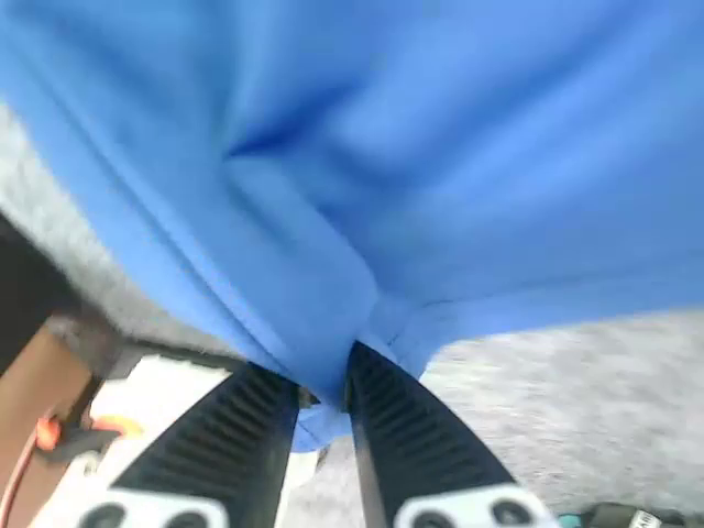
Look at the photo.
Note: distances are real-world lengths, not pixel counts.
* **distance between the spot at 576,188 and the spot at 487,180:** 0.9 inches
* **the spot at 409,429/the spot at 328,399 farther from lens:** the spot at 328,399
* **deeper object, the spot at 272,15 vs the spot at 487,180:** the spot at 487,180
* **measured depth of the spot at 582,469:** 9.1 inches
